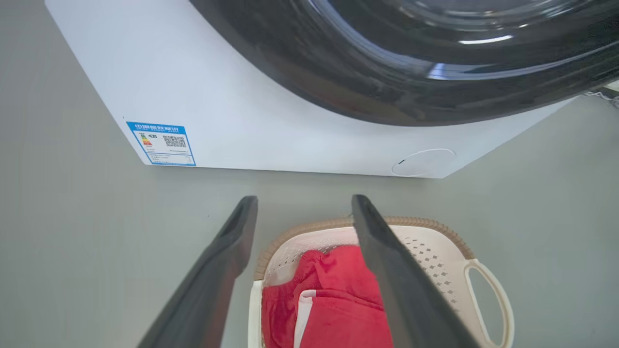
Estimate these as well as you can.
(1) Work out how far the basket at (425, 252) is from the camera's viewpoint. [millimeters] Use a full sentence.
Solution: The z-distance from the camera to the basket at (425, 252) is 339 mm.
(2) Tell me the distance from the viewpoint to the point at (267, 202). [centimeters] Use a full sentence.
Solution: The camera sees the point at (267, 202) at a depth of 40.7 cm.
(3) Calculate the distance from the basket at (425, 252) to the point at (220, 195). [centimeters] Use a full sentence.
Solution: The basket at (425, 252) and the point at (220, 195) sit about 33.1 cm from each other.
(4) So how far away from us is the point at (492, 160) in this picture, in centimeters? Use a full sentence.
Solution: The point at (492, 160) lies at roughly 60.2 cm from the camera.
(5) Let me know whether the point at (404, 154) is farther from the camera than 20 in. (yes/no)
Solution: no
